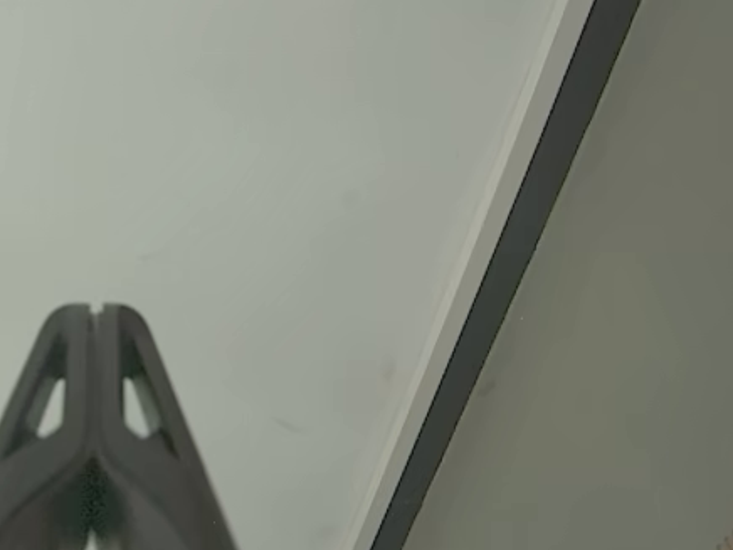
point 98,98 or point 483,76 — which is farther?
point 483,76

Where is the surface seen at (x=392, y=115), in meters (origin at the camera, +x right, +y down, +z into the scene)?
(0.019, -0.139, 0.751)

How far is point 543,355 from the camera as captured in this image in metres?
0.864

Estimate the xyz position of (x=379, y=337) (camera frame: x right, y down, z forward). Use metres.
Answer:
(0.009, 0.063, 0.883)

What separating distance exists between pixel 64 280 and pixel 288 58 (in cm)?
28.2

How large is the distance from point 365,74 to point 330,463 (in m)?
0.454

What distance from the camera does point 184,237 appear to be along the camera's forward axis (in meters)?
0.746

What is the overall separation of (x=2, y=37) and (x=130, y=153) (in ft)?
0.477

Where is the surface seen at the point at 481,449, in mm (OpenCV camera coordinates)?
(114, 184, 944)

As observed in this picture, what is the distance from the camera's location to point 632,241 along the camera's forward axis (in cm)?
76.9

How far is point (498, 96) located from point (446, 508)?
1.549ft

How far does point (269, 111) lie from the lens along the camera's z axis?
0.709 m

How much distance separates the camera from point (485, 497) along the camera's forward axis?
3.066ft

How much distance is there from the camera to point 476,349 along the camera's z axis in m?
0.924

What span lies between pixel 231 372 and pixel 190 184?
224 mm

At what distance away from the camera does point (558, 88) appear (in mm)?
772

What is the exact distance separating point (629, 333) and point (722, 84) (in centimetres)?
20.4

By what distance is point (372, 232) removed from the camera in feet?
2.658

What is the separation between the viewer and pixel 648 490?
0.738 m
